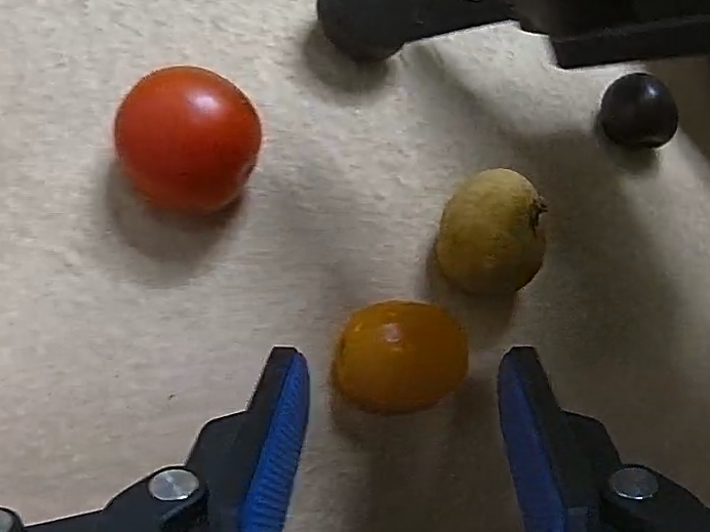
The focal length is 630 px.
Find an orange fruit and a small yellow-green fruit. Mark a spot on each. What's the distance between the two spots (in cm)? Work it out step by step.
Orange fruit: pixel (402, 356), depth ≈ 12.2 cm
Small yellow-green fruit: pixel (494, 227), depth ≈ 13.8 cm
Gap across the image ≈ 3.2 cm
Depth gap = 13.8 − 12.2 = 1.6 cm
Straight-line distance = √(gap across the image² + depth gap²) = √(3.2² + 1.6²) = 3.6 cm
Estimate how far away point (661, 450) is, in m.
0.152
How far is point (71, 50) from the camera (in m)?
0.143
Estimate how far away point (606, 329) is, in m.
0.161
